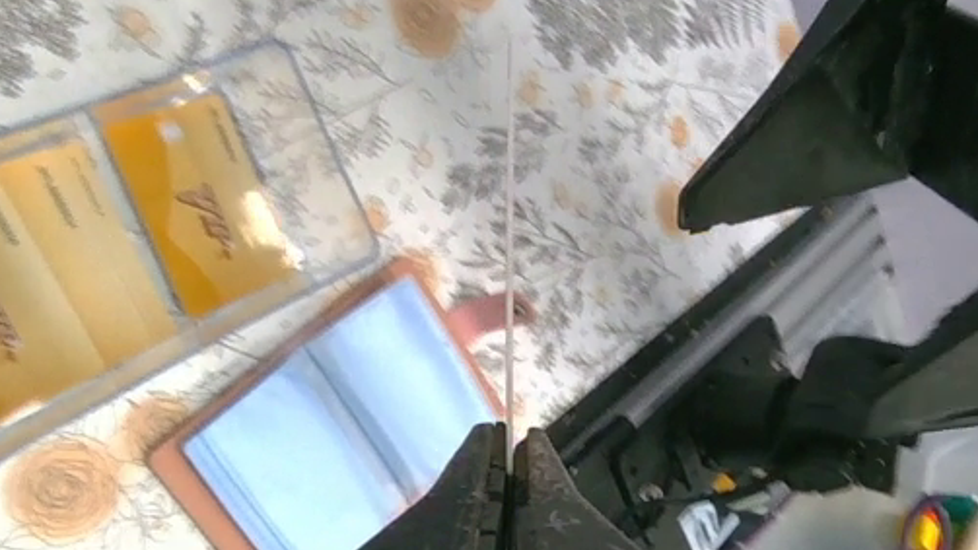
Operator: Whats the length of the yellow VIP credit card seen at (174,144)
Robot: 85 mm
